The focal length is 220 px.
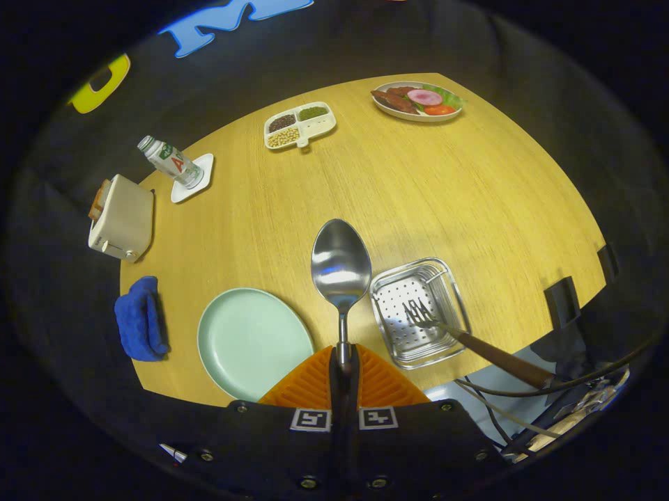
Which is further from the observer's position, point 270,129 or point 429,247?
point 270,129

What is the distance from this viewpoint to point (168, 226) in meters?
0.409

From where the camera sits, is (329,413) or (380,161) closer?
(329,413)

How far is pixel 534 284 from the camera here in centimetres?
22.4

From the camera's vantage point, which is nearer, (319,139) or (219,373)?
(219,373)

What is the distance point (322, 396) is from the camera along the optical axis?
0.259 feet

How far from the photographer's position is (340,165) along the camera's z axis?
1.162 feet

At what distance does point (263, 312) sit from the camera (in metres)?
0.294

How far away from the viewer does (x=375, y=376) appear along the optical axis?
96mm

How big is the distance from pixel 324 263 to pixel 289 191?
260 mm

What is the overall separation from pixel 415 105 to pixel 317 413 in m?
0.543

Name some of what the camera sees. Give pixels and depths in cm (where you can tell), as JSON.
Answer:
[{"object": "shiny metal spoon", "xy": [341, 268], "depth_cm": 14.0}, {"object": "wooden-handled fork", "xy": [479, 346]}]

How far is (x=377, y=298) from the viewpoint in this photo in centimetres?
27.5

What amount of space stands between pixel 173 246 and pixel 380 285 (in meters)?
0.419

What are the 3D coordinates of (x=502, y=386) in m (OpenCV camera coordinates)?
(0.878, 0.828, 0.691)

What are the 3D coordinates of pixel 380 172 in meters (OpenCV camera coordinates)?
(0.072, -0.144, 0.333)

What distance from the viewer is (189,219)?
0.398 m

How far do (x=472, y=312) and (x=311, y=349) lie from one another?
216mm
